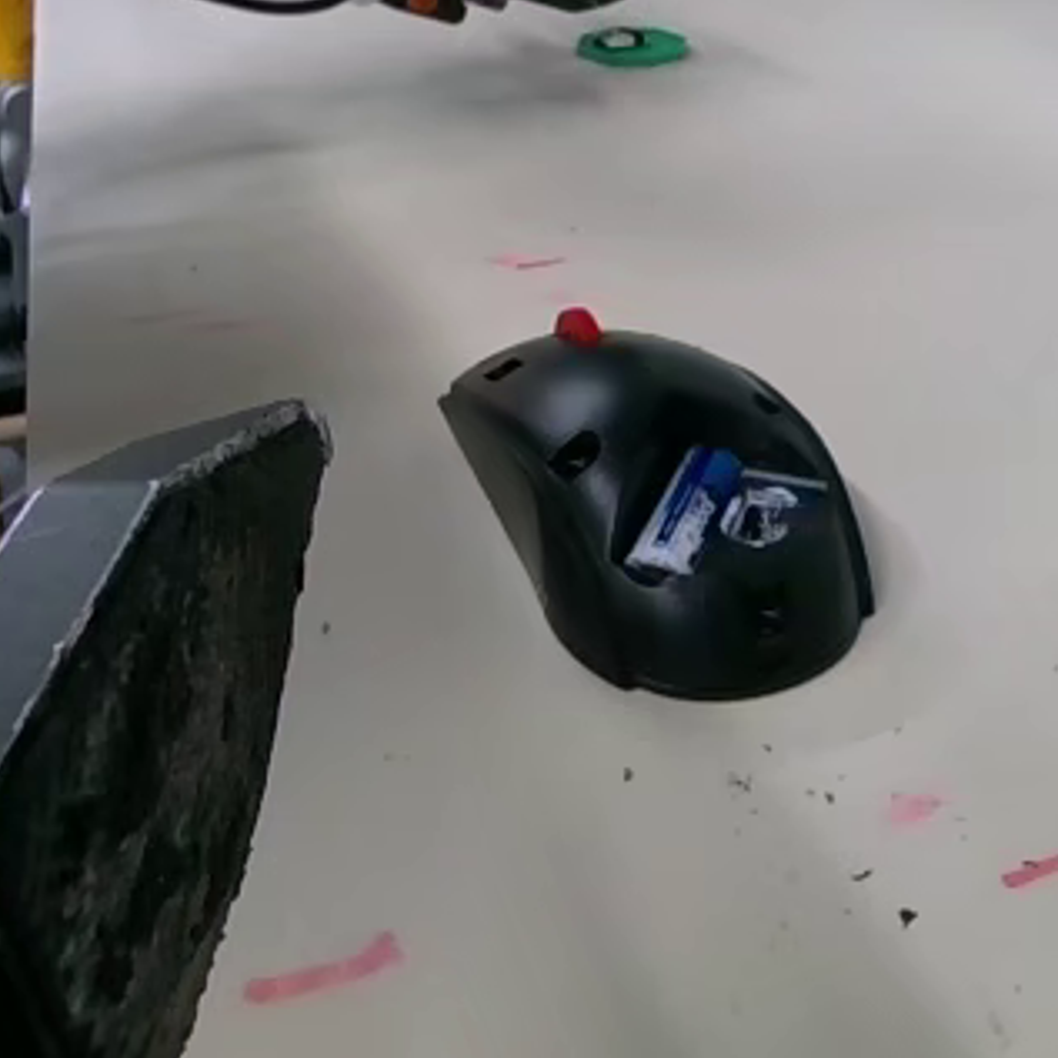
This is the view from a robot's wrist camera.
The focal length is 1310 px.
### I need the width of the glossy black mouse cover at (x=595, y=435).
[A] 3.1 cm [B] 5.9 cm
[B] 5.9 cm

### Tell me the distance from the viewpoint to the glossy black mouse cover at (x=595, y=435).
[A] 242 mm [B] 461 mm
[A] 242 mm

